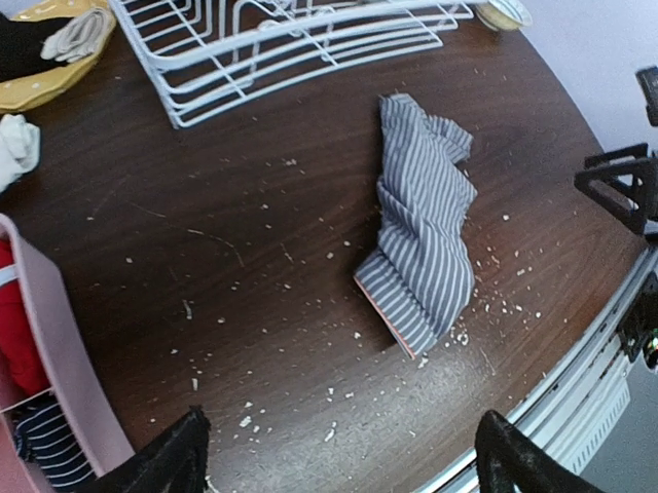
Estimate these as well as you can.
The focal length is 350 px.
1. Do we move right or left to line up with the pink organiser box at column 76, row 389?
left
2. Is the pink organiser box beyond where the jaws end up after a 1 inch advance along their pointing direction? Write 1 for yes and 0 for no.
1
